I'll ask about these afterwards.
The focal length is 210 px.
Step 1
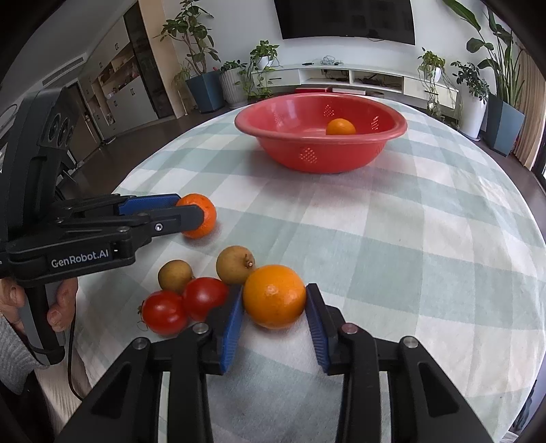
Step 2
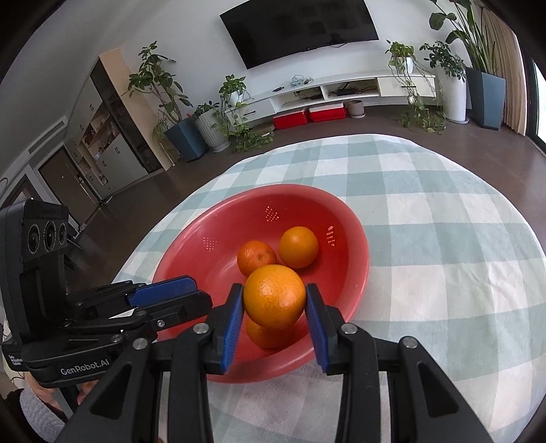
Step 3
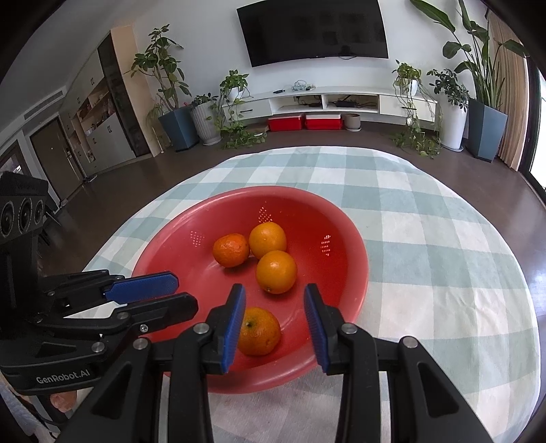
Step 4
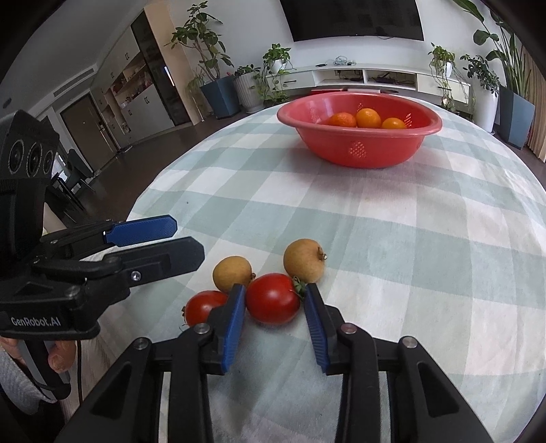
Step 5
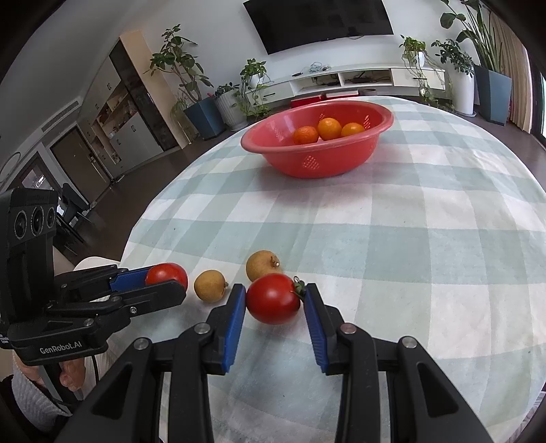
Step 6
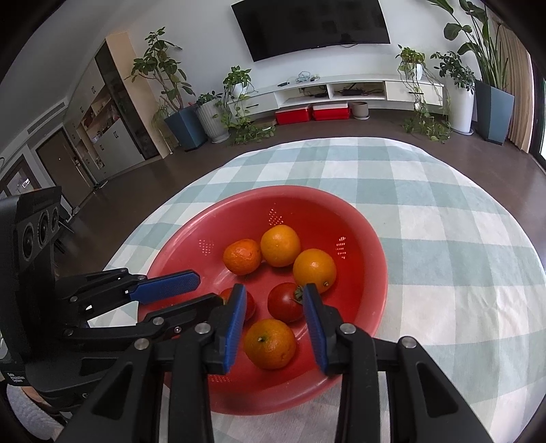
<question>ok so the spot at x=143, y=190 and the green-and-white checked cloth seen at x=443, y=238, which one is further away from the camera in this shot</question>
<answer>the spot at x=143, y=190</answer>
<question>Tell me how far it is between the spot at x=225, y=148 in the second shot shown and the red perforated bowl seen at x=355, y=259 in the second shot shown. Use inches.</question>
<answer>Best guess: 94.8 inches.</answer>
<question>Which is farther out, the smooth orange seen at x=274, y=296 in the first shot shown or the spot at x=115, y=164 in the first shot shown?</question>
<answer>The spot at x=115, y=164 in the first shot shown is more distant.</answer>
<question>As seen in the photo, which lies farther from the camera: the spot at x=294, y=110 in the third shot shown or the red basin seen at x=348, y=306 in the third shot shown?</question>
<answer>It would be the spot at x=294, y=110 in the third shot shown.</answer>
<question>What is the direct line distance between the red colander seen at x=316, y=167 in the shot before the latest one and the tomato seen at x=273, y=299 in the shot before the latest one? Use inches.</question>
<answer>I get 5.8 inches.</answer>
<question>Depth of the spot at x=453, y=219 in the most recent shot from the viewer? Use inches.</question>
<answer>Approximately 6.9 inches.</answer>
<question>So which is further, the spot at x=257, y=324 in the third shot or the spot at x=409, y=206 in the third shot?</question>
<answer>Farther: the spot at x=409, y=206 in the third shot</answer>
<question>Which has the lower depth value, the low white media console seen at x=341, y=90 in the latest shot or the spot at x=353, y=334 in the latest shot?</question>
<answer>The spot at x=353, y=334 in the latest shot is closest.</answer>
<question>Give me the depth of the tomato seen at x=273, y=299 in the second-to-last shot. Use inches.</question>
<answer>I'd say 4.4 inches.</answer>
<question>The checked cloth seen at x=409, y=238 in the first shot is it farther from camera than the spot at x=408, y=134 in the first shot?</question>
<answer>No.</answer>
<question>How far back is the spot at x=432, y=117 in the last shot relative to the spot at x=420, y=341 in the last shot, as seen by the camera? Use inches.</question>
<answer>My estimate is 39.2 inches.</answer>
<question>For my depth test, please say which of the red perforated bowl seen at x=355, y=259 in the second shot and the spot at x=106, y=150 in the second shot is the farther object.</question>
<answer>Farther: the spot at x=106, y=150 in the second shot</answer>
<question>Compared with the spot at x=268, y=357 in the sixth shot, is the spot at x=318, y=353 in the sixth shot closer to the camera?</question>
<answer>Yes.</answer>
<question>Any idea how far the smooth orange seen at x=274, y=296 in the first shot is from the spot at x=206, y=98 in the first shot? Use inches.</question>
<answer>Roughly 106.1 inches in a straight line.</answer>
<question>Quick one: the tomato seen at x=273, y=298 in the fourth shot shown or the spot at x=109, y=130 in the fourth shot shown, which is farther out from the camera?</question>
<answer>The spot at x=109, y=130 in the fourth shot shown, I'd say.</answer>
